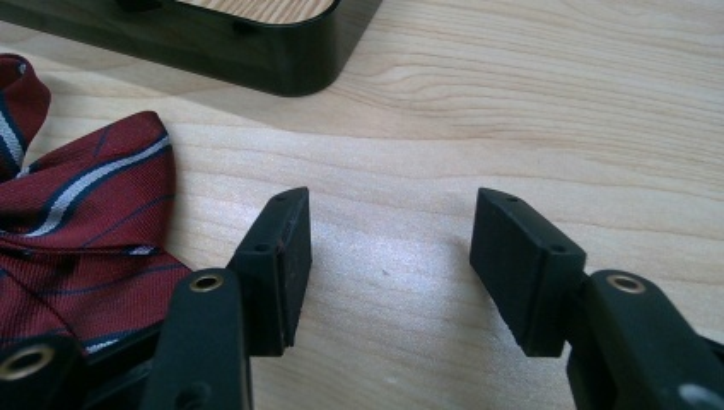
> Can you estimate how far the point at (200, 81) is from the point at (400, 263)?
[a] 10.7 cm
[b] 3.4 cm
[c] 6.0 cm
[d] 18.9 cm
a
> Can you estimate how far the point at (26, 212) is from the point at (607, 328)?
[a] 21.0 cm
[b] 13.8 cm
b
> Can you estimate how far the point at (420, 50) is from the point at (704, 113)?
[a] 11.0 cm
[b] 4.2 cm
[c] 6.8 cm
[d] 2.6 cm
a
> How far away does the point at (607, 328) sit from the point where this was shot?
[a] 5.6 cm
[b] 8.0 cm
a
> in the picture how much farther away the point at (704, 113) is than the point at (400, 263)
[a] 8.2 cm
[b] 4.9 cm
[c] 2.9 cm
c
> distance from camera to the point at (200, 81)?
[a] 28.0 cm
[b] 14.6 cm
b
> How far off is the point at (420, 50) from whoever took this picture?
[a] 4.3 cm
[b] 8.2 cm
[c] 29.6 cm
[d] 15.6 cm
d
